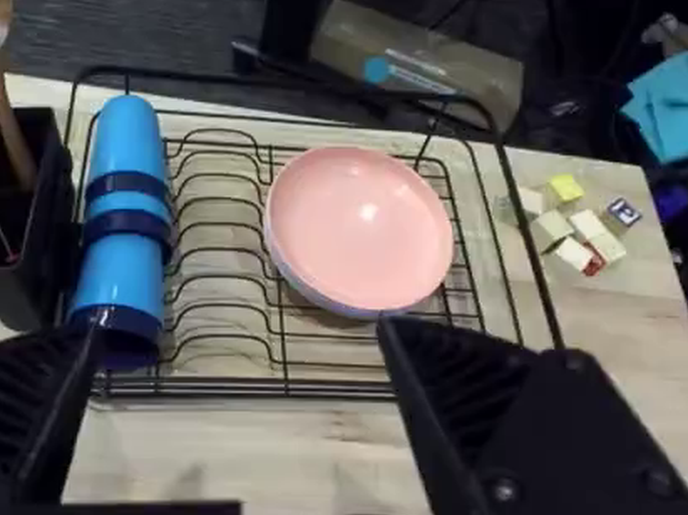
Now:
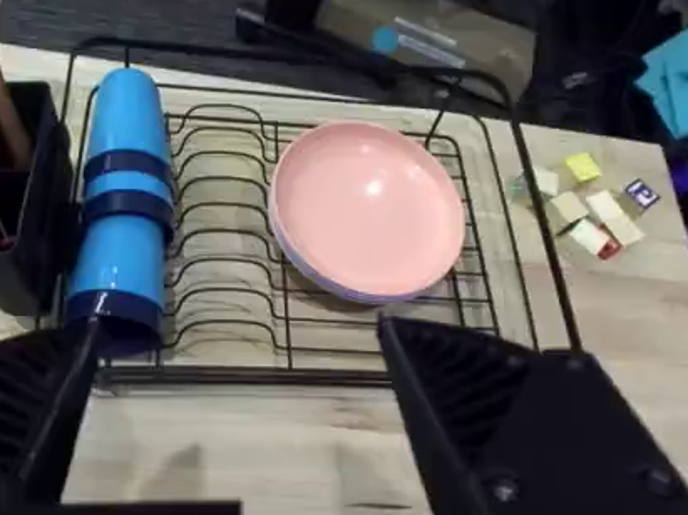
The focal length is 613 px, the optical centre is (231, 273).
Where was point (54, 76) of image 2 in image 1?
[57, 102]
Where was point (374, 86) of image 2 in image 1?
[365, 113]
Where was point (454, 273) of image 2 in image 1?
[444, 289]
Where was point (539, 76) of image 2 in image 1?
[528, 104]
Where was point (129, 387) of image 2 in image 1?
[129, 400]
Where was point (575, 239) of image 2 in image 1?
[560, 257]
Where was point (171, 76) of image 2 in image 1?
[169, 103]
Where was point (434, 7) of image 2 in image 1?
[424, 39]
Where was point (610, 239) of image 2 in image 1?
[594, 256]
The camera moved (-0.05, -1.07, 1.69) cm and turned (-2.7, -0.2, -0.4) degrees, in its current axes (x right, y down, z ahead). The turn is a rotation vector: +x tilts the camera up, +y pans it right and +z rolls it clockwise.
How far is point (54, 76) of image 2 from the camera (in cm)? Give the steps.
In image 1: (57, 102)
Lens distortion: small
Without the rotation = (57, 102) rotated by (2.7, 0.2, 0.4) degrees = (58, 69)
Parallax in y = 69 − 76 = -7 px, too small to triangulate
Estimated depth ≈ 63.5 cm
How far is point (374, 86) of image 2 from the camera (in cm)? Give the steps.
In image 1: (365, 113)
Lens distortion: small
Without the rotation = (365, 113) rotated by (2.7, 0.2, 0.4) degrees = (370, 83)
Parallax in x = 370 − 374 = -4 px, too small to triangulate
Estimated depth ≈ 191.7 cm
